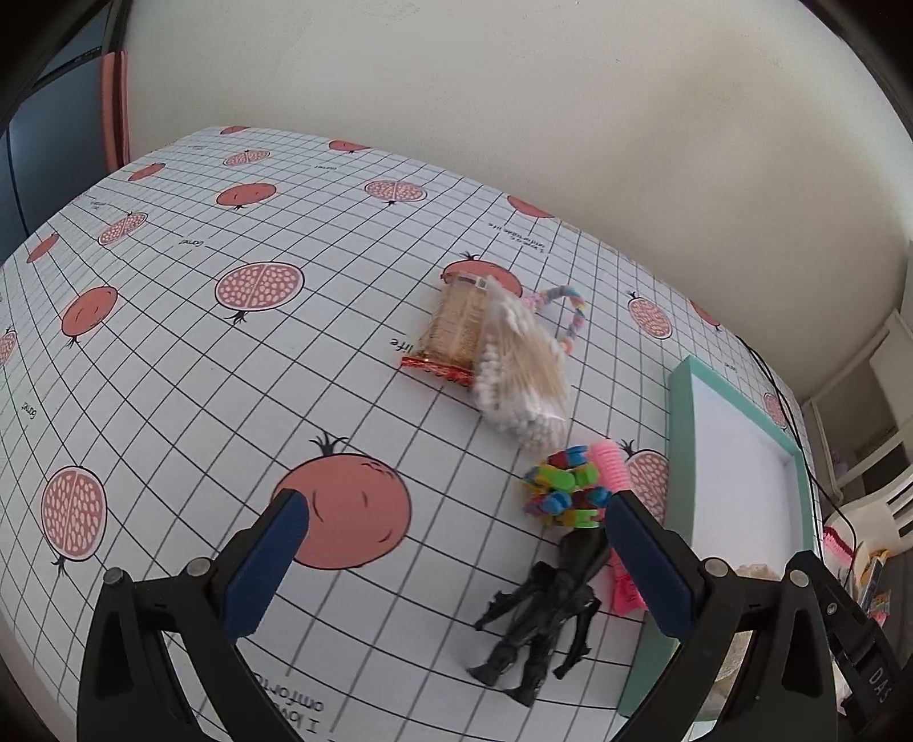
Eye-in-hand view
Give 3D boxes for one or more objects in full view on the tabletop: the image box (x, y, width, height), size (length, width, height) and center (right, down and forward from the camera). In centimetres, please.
- black toy figure: [468, 528, 143, 179], [9.3, 5.6, 2.8], [4.1, 11.6, 13.5] cm
- cotton swab bag: [473, 278, 97, 172], [8.2, 6.0, 4.9], [3.9, 0.1, 21.0] cm

